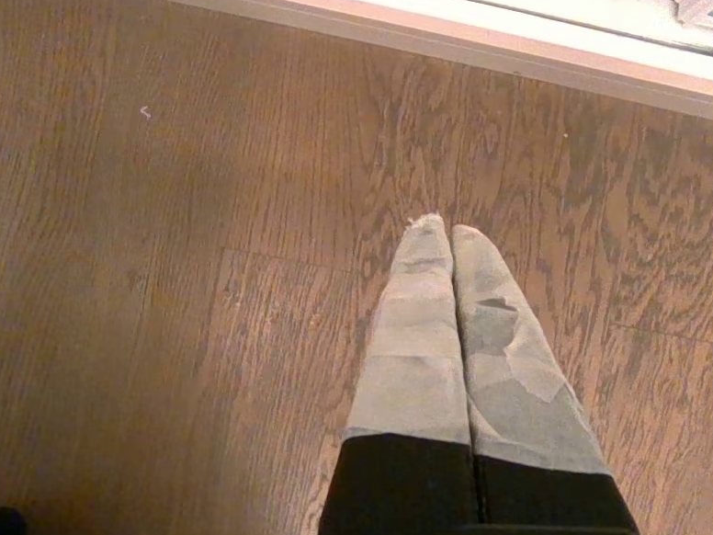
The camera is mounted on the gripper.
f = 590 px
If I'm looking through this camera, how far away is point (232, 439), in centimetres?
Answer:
Approximately 59.8 centimetres
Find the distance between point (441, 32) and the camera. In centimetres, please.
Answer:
Approximately 52.5 centimetres
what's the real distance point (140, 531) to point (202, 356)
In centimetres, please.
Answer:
Approximately 18.8 centimetres
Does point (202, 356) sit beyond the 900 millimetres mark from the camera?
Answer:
No
